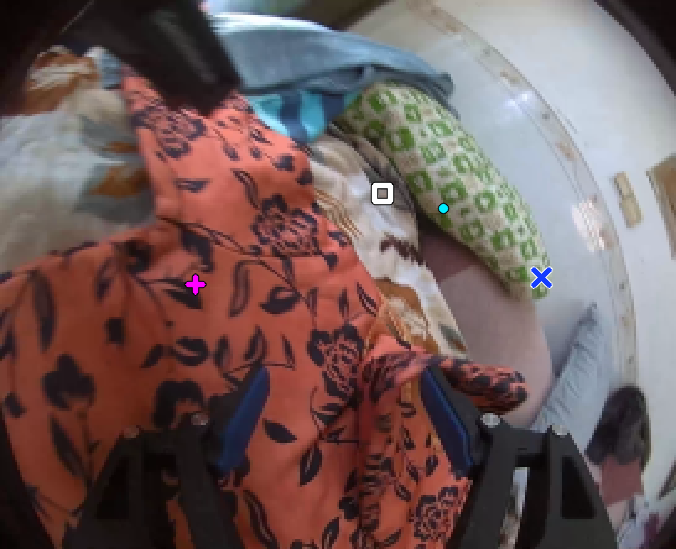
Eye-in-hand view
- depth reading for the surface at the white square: 16.5 inches.
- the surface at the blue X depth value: 15.6 inches.
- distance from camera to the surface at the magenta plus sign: 5.4 inches.
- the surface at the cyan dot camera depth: 15.8 inches.
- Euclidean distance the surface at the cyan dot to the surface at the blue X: 9.6 inches.
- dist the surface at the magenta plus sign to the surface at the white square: 14.4 inches.
